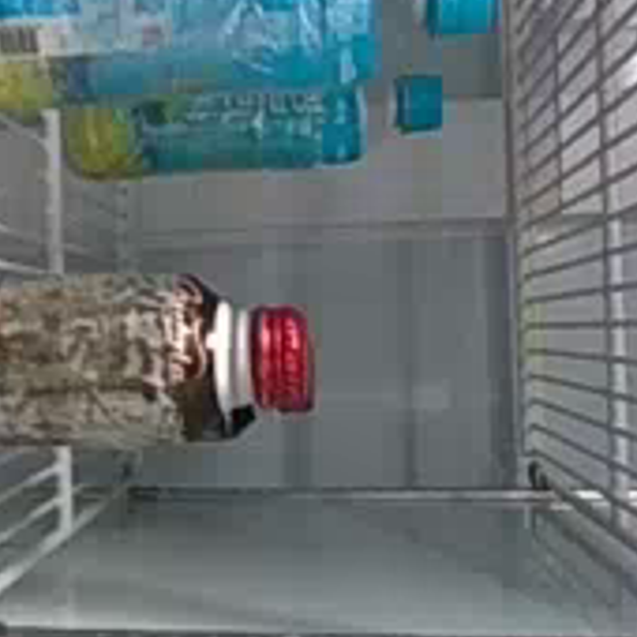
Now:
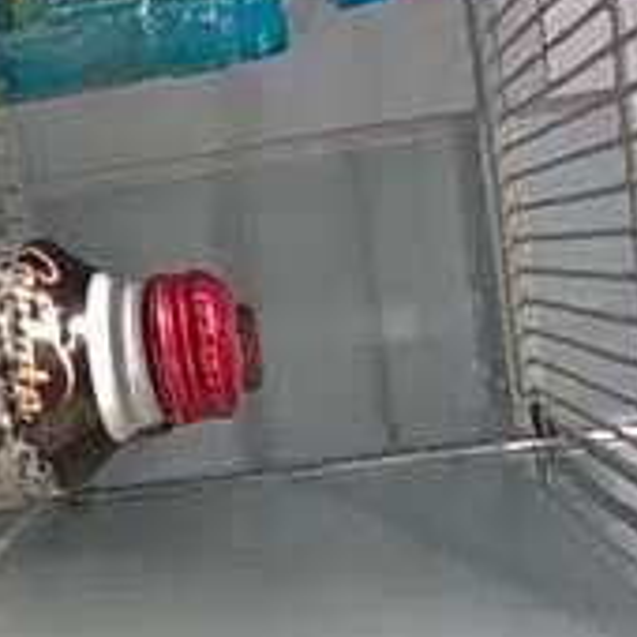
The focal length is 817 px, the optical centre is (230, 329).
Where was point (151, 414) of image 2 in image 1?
[248, 396]
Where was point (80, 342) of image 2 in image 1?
[210, 342]
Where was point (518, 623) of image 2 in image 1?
[484, 594]
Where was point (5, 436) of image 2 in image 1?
[159, 393]
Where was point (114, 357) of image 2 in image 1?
[230, 355]
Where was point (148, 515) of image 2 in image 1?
[204, 511]
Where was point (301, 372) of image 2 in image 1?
[341, 415]
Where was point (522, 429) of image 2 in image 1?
[521, 483]
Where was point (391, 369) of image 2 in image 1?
[416, 421]
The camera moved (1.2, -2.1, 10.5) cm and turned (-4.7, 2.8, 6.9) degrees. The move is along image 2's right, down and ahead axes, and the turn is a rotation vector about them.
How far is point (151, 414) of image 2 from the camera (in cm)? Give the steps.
Match in image 1: (248, 396)
Lens distortion: small
With the camera's turn undone = (248, 396) rotated by (4.7, -2.8, -6.9) degrees = (212, 329)
Disparity in y = 329 - 414 = -85 px
Pixels from centre = 329 - 329 = 0 px
Depth = (focal length · move down - pixels from centre · move ahead) / disparity = (817 · (-2.1) - 0 · 10.5) / (-85) = (-1715.7 - 0) / (-85) = -1715.7 / (-85) = 20.2 cm
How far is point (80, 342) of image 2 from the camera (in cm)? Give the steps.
Match in image 1: (210, 342)
Lens distortion: small
With the camera's turn undone = (210, 342) rotated by (4.7, -2.8, -6.9) degrees = (168, 280)
Disparity in x = 168 - 80 = 88 px
Pixels from centre = 168 - 230 = -62 px
Depth = (focal length · move right - pixels from centre · move ahead) / disparity = (817 · 1.2 - (-62) · 10.5) / 88 = (980.4 - (-651)) / 88 = 1631.4 / 88 = 18.5 cm
